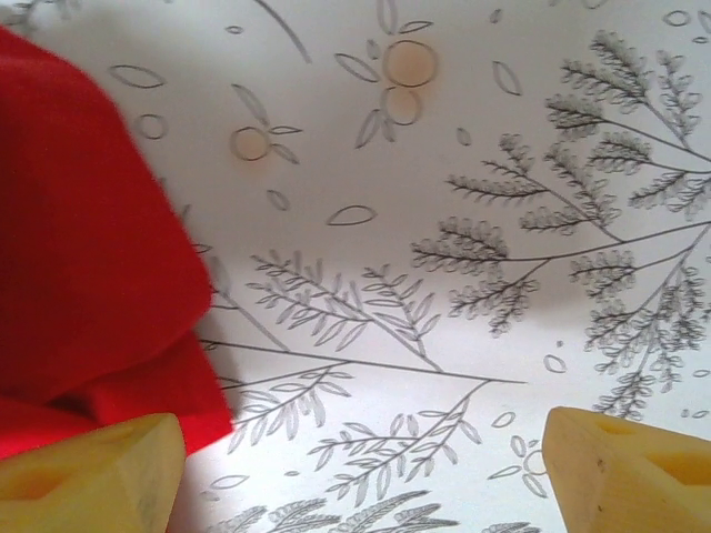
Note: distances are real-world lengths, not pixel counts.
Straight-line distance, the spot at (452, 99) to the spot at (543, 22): 3.0 cm.
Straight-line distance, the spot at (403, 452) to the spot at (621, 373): 6.5 cm.
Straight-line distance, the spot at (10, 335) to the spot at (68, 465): 4.1 cm.
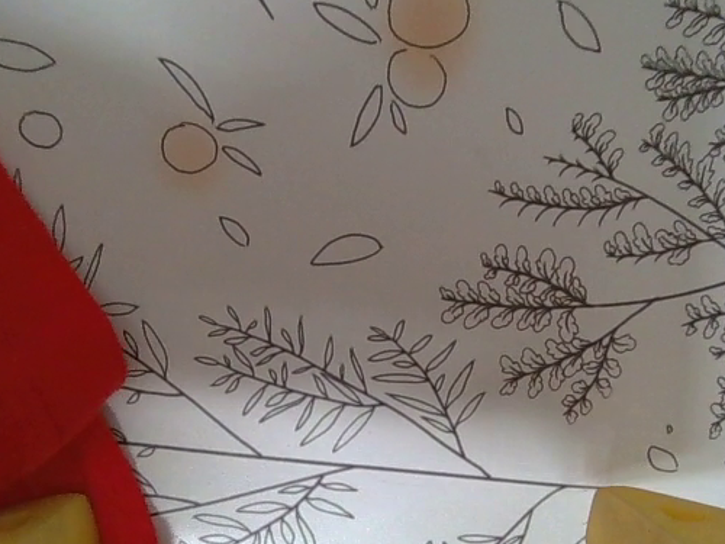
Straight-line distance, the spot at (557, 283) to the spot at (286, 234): 4.6 cm.
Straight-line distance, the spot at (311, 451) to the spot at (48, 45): 7.6 cm.
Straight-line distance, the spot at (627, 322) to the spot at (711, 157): 3.1 cm.
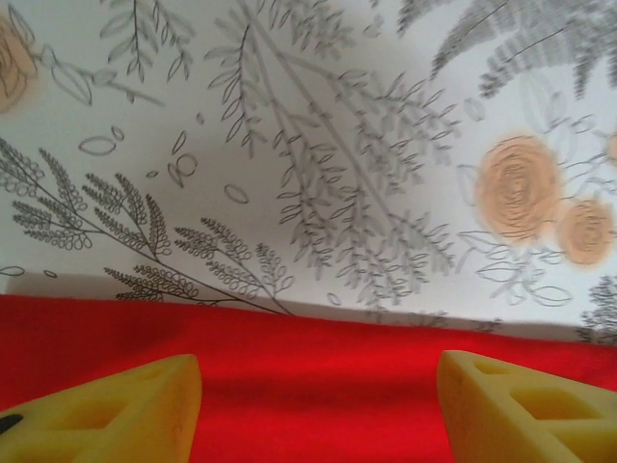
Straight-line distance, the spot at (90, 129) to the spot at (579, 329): 19.9 cm.
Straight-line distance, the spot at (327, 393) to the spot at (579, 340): 11.7 cm.
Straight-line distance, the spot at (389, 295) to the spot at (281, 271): 4.1 cm.
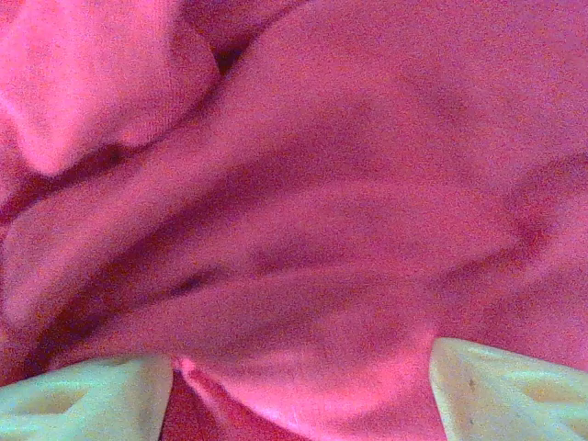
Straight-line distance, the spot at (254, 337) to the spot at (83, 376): 3.6 cm.
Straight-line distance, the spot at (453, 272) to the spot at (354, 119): 4.7 cm.
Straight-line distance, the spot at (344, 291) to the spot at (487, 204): 4.6 cm.
